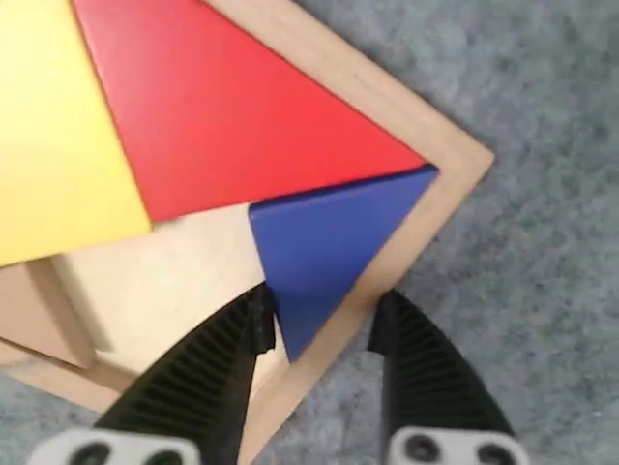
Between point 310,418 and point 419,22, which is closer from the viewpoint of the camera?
point 419,22

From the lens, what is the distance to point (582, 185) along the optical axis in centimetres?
12.2

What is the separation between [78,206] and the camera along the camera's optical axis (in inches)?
4.40

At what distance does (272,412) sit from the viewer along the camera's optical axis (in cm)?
13.9

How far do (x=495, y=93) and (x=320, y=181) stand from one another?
50mm

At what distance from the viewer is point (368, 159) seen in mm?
111

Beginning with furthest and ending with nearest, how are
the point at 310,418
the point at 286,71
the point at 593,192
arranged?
1. the point at 310,418
2. the point at 593,192
3. the point at 286,71

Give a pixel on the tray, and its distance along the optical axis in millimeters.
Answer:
[459, 163], 112 millimeters

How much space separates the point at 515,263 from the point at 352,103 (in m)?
0.069

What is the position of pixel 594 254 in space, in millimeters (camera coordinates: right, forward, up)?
(82, 130, -6)

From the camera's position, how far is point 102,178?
0.359 ft

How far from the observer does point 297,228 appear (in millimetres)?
115

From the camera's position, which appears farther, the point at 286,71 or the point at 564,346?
the point at 564,346

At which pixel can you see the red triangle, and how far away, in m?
(233,116), 0.106 m

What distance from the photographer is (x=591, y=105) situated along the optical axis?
0.114 m

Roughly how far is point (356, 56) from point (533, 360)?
4.39 inches

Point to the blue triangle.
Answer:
(329, 233)

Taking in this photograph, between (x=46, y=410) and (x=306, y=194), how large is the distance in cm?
11.1

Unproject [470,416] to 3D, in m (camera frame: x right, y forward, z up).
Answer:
(0.028, 0.082, -0.034)

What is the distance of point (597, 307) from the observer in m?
0.138
